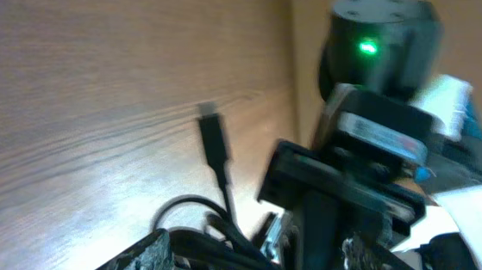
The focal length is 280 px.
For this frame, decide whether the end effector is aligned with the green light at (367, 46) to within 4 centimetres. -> nope
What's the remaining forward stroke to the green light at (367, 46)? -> 4.4 inches
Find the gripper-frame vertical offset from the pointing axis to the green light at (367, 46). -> 2.1 inches up
